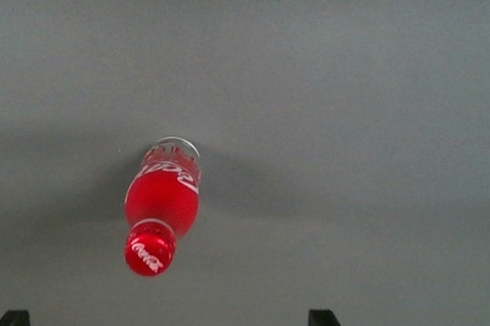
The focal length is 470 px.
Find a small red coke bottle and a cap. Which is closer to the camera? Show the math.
Small red coke bottle: pixel (161, 195), depth ~ 30.6 cm
Cap: pixel (152, 242), depth ~ 25.1 cm
Depths: 25.1 < 30.6
Answer: cap
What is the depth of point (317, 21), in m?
0.399
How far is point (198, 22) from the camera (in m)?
0.398
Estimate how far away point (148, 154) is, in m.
0.397
